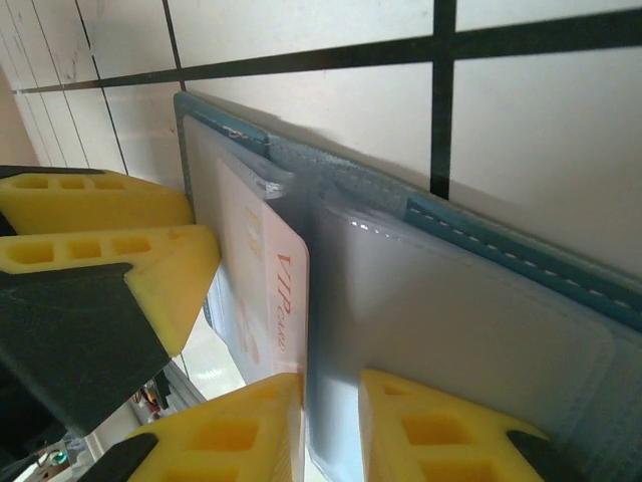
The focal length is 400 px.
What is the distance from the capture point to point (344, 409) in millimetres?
104

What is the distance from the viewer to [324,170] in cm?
8.7

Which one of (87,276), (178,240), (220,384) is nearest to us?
(87,276)

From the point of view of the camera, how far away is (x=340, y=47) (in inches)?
3.01

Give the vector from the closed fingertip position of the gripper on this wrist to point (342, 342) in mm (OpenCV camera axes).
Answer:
(3, -11, 2)

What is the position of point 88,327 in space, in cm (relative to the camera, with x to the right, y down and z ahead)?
(-6.0, 2.1, 10.1)

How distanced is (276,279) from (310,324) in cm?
1.7

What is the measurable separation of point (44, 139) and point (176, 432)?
1.521 ft

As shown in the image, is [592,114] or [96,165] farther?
[96,165]

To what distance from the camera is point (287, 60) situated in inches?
3.51

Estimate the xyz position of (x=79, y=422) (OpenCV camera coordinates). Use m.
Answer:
(-0.068, 0.050, 0.111)

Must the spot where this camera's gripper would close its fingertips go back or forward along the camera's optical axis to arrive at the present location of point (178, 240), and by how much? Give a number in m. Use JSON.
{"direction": "forward", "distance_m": 0.030}

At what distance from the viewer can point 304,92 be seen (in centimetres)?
8.9

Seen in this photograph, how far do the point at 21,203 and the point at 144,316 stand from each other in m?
0.061

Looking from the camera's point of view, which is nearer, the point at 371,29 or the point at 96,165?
the point at 371,29

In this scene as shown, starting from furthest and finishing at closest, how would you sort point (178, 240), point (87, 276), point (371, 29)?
point (178, 240), point (87, 276), point (371, 29)

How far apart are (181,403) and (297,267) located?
12.03 inches

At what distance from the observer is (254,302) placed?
11.4 centimetres

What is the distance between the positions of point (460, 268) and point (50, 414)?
125 mm

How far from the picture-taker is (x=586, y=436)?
61 millimetres

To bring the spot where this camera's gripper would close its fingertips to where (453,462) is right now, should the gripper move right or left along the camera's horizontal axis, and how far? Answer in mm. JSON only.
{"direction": "right", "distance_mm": 17}

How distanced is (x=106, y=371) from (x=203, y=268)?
4.0cm

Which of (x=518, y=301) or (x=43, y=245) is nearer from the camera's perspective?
(x=518, y=301)

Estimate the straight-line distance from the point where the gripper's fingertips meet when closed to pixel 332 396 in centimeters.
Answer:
1.5

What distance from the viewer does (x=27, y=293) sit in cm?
8.9

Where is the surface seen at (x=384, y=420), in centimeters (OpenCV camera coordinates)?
(1.1, 3.0, 6.7)

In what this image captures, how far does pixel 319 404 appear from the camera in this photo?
0.372ft
